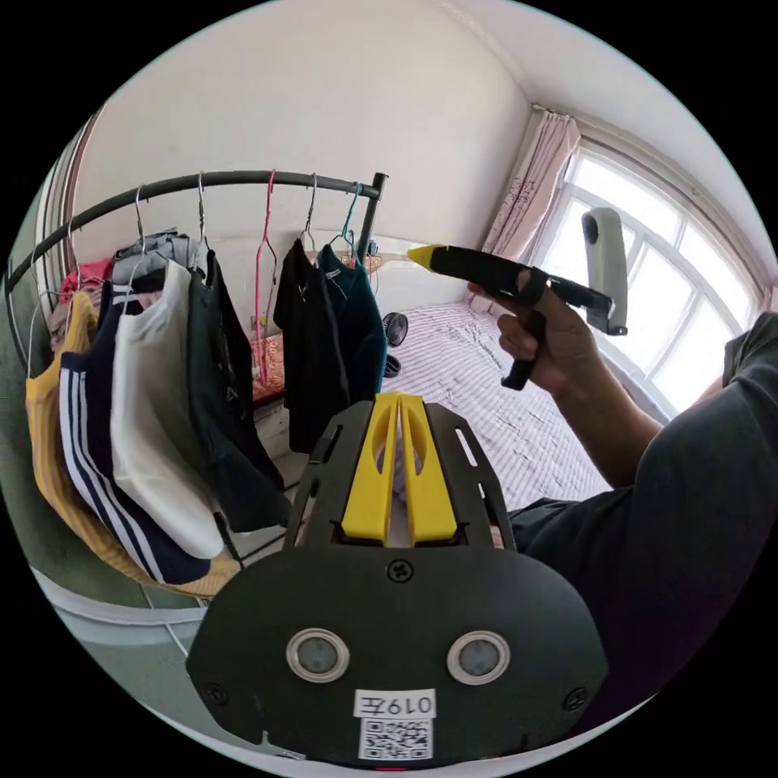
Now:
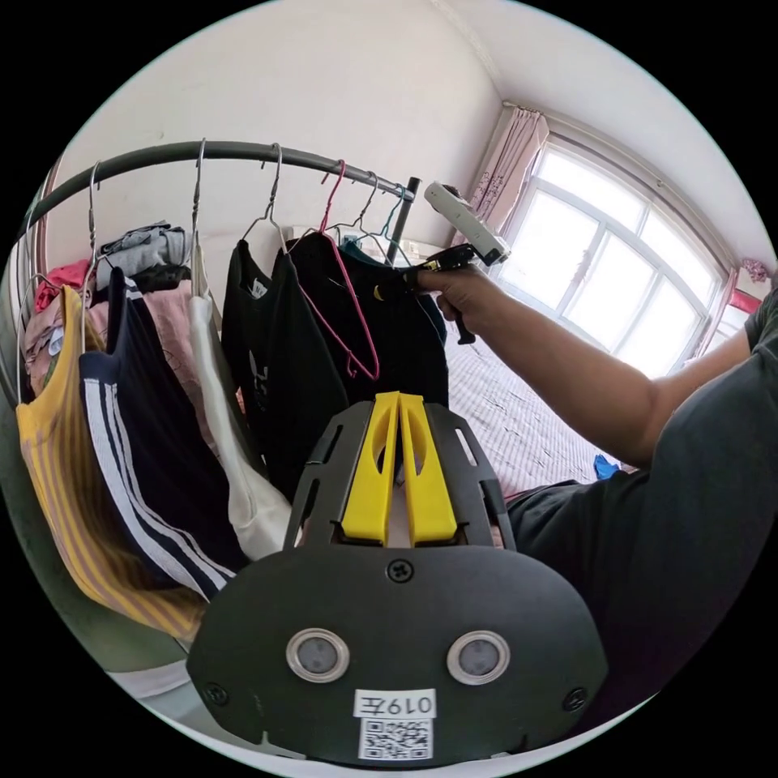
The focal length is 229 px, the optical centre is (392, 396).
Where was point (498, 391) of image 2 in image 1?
[514, 408]
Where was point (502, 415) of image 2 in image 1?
[513, 435]
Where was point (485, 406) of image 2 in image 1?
[494, 424]
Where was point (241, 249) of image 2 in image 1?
[210, 258]
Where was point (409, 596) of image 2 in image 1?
on the gripper
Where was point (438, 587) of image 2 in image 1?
on the gripper
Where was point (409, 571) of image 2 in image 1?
on the gripper
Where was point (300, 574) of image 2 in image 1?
on the gripper
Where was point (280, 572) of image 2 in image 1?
on the gripper
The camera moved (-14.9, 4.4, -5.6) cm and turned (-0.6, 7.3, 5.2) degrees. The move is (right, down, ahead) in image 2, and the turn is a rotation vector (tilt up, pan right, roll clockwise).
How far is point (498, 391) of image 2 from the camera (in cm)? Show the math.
Same point in image 1: (514, 408)
Lens distortion: too large to triangulate
Estimated depth ≈ 179.6 cm
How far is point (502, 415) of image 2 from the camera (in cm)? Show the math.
Same point in image 1: (513, 435)
Lens distortion: too large to triangulate
Estimated depth ≈ 158.0 cm
